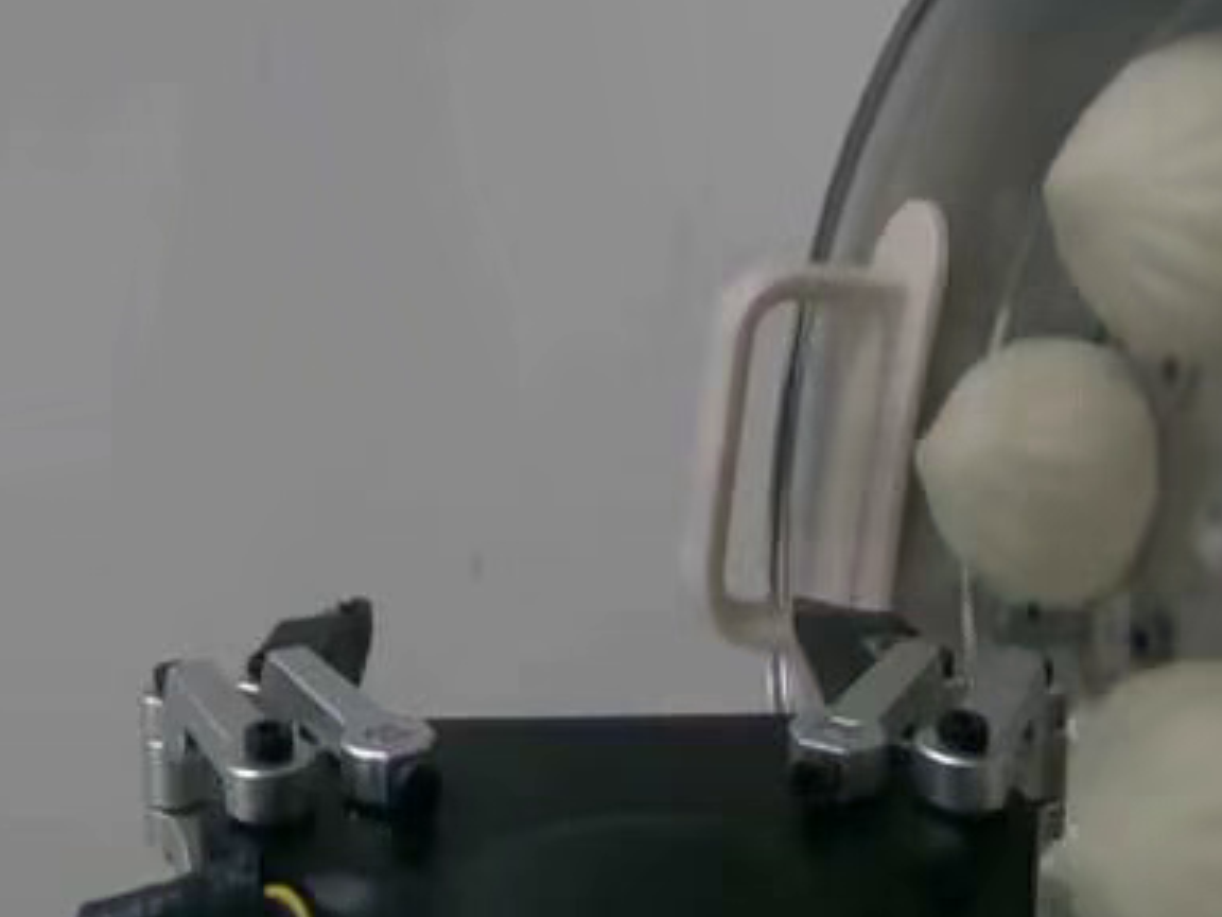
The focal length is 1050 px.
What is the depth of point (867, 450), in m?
0.36
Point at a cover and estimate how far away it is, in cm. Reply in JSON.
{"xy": [994, 128], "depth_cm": 32.4}
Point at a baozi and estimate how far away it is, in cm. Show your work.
Position in the image: (1039, 476)
Endpoints: (1037, 339), (1037, 603)
Apparent size = 603 − 339 = 264 px
True size ≈ 7.6 cm
Depth = focal length × true size / apparent size = 1050 × 7.6 / 264 = 30.2 cm
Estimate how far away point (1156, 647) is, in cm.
28.0
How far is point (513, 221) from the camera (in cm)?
52.3
